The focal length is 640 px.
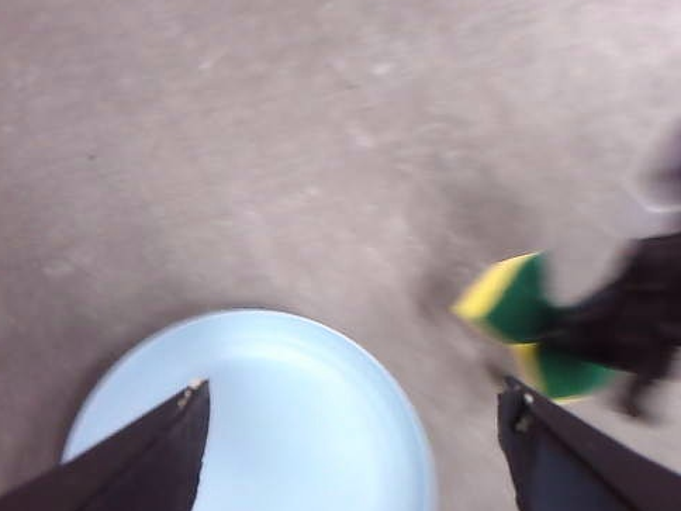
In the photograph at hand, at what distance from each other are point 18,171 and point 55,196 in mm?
30

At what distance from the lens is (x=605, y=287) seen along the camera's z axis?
0.371 meters

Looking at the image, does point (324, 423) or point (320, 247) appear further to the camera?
point (320, 247)

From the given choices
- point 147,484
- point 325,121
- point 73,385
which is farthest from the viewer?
point 325,121

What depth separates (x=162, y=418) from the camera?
0.110m

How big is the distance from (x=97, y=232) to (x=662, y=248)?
341 millimetres

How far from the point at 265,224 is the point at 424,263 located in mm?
124

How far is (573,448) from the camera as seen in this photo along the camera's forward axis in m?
0.096

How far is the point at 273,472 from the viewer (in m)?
0.369

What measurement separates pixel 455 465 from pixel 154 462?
339mm

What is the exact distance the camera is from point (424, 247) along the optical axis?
493mm

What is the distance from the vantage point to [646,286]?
33.7cm

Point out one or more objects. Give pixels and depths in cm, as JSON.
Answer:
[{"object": "cloth", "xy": [525, 328], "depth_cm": 42.3}, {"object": "plate", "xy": [289, 468], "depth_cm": 37.2}]

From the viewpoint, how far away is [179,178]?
0.465 metres

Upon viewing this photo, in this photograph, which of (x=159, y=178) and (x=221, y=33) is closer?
(x=159, y=178)

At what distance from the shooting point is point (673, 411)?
47.5 centimetres

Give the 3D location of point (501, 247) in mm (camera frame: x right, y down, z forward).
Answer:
(130, -7, 514)

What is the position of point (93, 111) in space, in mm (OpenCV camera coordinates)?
(-180, -105, 475)
